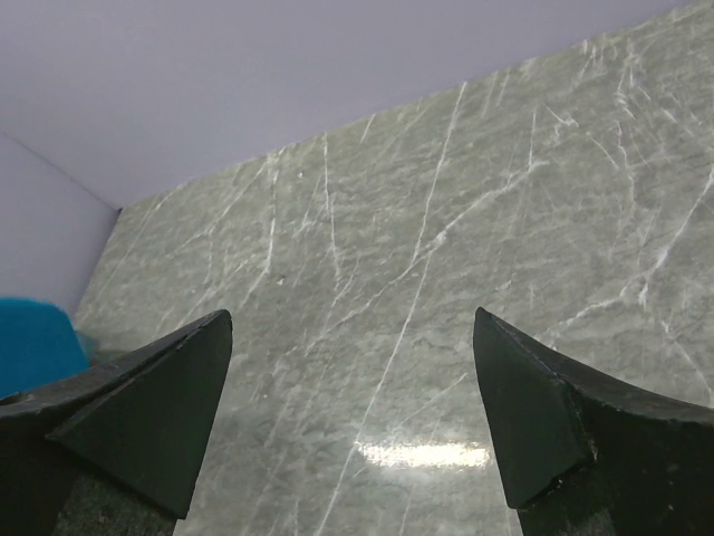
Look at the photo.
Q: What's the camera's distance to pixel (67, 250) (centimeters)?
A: Looks like 90.0 centimeters.
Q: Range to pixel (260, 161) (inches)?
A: Looks like 31.3 inches.
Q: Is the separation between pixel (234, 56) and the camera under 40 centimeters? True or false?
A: False
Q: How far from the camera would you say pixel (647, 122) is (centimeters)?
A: Estimated at 47.2 centimeters.
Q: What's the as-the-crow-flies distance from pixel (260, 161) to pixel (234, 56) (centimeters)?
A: Somewhere around 19.1 centimeters.
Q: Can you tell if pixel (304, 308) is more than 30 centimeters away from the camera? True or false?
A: True
